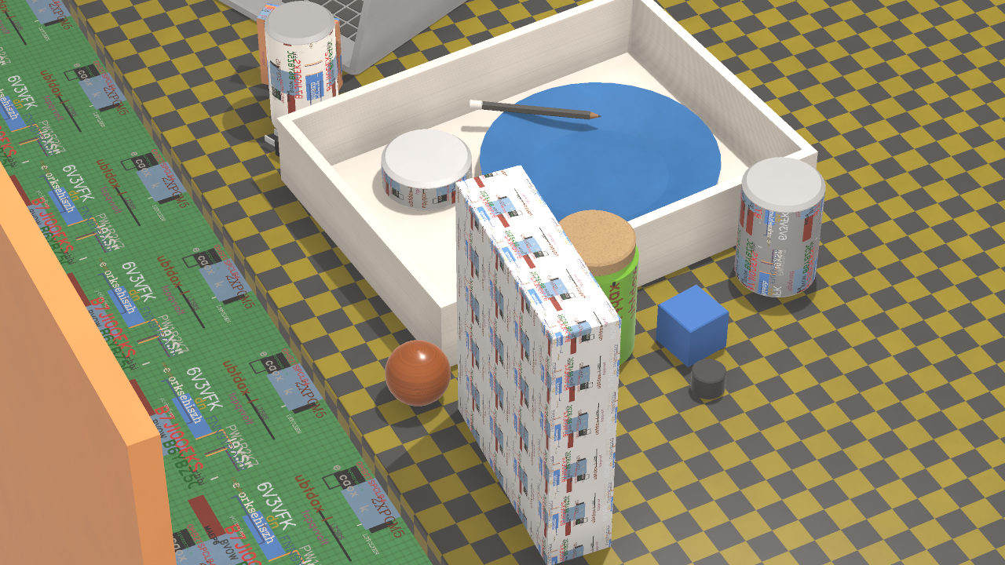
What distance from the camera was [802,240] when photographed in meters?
2.319

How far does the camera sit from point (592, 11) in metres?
2.560

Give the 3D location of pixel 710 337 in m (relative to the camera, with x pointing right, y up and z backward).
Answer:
(0.182, -0.048, -2.295)

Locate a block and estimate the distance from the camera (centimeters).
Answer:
(692,326), 227.5 centimeters

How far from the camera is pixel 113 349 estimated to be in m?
3.627

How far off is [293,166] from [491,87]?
0.227 meters

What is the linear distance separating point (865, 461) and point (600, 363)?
13.19 inches

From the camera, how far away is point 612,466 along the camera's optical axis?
2080mm

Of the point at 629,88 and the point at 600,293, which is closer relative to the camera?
the point at 600,293

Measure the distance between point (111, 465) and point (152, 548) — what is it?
0.055m

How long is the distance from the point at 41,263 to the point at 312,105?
87.7cm

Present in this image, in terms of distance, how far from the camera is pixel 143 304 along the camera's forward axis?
3.693m

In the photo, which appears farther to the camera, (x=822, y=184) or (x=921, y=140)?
(x=921, y=140)

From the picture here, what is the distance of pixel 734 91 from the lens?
2472mm

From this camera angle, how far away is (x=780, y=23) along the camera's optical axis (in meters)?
2.665

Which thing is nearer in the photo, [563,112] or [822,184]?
[822,184]

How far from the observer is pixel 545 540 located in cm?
211.5

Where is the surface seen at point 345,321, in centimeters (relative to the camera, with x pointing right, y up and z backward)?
(-14.1, -3.5, -234.2)
